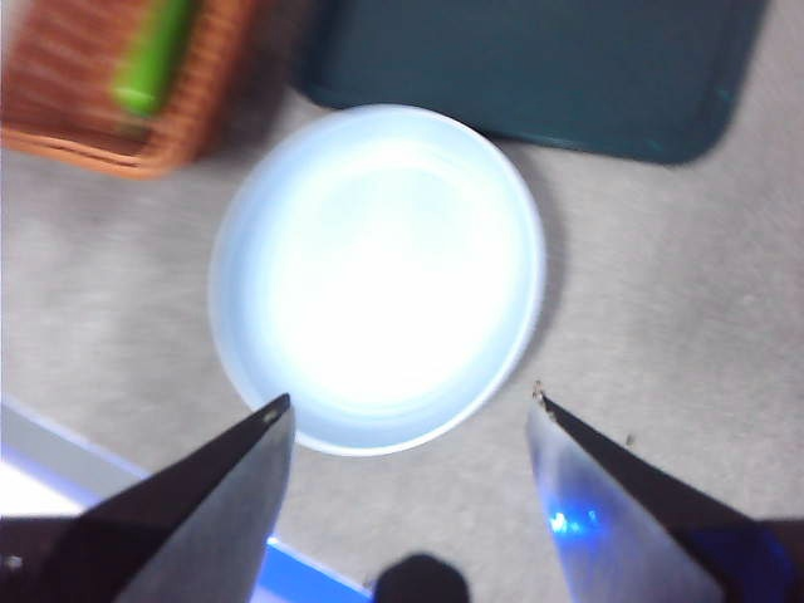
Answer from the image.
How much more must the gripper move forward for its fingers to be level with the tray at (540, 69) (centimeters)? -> The tray at (540, 69): 23.7 centimeters.
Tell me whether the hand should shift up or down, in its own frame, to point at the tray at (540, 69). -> In the tool frame, pointing straight at the tray at (540, 69) requires the gripper to move up.
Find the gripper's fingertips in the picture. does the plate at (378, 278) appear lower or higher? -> In the picture, the plate at (378, 278) appears higher than the gripper's fingertips.
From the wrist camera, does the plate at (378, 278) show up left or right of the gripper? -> Confirmed: left.
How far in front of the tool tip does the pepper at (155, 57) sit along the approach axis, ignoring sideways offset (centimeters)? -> 29.8 centimeters.
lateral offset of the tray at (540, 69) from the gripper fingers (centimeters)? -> My estimate is 7.5 centimeters to the right.
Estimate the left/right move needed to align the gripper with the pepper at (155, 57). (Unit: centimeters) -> Maybe 17.1 centimeters to the left.
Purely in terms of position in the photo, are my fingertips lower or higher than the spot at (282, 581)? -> In the photo, the fingertips appear higher than the spot at (282, 581).
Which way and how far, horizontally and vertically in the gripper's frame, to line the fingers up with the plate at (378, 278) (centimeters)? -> Shift 2.0 centimeters to the left and 3.9 centimeters down.
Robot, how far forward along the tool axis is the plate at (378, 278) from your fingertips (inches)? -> Around 8.2 inches to go.
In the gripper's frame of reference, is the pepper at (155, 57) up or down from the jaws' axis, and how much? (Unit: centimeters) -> Move 8.6 centimeters up.
